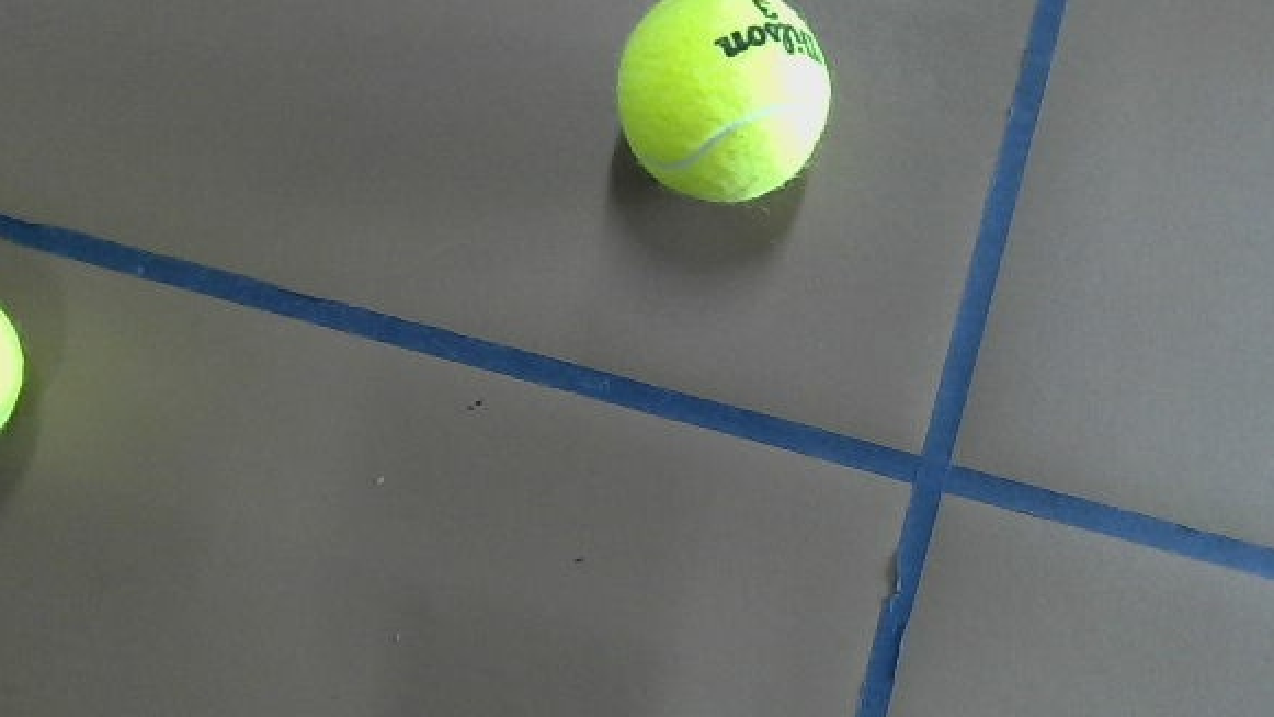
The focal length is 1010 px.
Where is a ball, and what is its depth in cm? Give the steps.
Position in the image: (722, 75)
Opposite edges: (617, 92), (829, 92)
Size in pixels = 829 - 617 = 212 px
Actual size ≈ 6.6 cm
Depth = focal length * actual size / size in pixels = 1010 * 6.6 / 212 = 31.4 cm
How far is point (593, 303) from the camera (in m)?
0.358
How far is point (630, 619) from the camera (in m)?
0.348
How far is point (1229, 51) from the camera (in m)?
0.360
